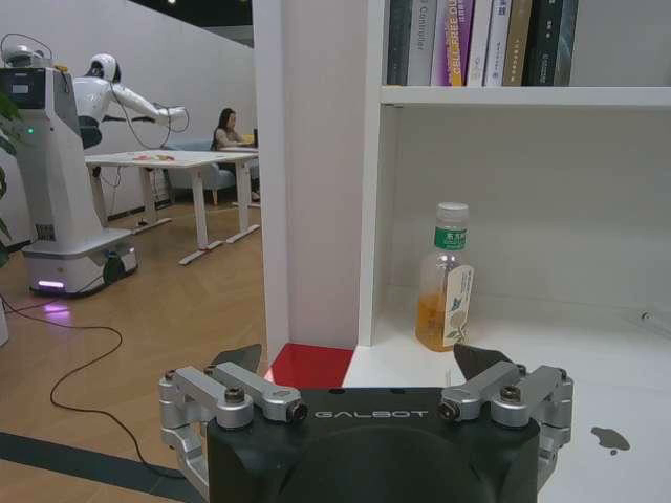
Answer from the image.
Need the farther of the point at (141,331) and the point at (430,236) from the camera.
In terms of distance to the camera, between the point at (141,331) and the point at (430,236) the larger belongs to the point at (141,331).
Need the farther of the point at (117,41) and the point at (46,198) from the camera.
In terms of distance to the camera, between the point at (117,41) and the point at (46,198) the larger belongs to the point at (117,41).
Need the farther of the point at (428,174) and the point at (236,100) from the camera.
In terms of distance to the camera, between the point at (428,174) and the point at (236,100) the larger belongs to the point at (236,100).
